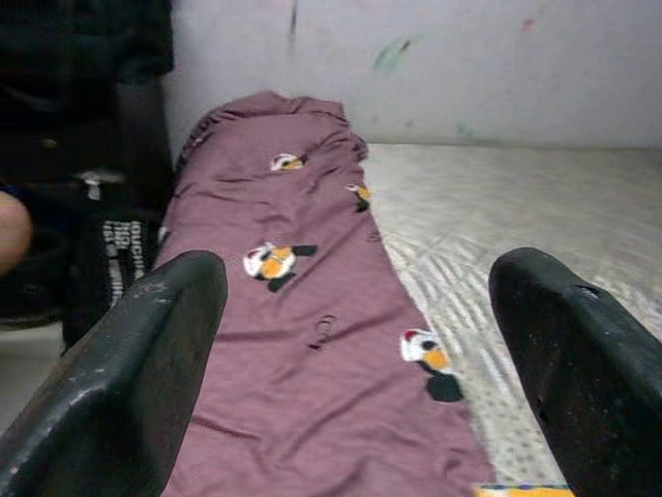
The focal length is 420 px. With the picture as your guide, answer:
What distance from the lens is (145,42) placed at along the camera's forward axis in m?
0.873

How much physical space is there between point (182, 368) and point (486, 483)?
44.5 cm

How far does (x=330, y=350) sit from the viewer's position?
0.565m

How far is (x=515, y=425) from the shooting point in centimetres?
51.3

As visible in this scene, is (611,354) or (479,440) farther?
(479,440)

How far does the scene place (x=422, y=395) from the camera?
516mm

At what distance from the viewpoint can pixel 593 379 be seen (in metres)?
0.065

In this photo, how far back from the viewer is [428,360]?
56.6cm

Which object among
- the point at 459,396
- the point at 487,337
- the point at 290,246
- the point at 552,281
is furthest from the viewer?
the point at 290,246

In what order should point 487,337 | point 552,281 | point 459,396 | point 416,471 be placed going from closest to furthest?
1. point 552,281
2. point 416,471
3. point 459,396
4. point 487,337

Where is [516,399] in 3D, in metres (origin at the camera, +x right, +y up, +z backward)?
(0.237, -0.195, -0.544)

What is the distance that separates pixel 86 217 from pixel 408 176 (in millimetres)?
823

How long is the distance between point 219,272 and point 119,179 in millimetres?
1030

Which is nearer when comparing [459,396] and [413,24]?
[459,396]

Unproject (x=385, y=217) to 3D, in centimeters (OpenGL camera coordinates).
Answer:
(11.5, 6.7, -93.7)

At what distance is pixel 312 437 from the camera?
0.460 meters

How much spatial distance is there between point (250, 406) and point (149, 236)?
69.4 centimetres

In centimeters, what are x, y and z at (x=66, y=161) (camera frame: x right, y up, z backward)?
(-60.2, 19.7, -95.0)

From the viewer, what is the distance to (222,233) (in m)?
0.807

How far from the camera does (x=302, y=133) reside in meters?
1.169

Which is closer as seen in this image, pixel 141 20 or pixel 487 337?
pixel 487 337

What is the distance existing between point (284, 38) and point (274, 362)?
0.997 m

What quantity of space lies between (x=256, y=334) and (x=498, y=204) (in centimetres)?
72.2
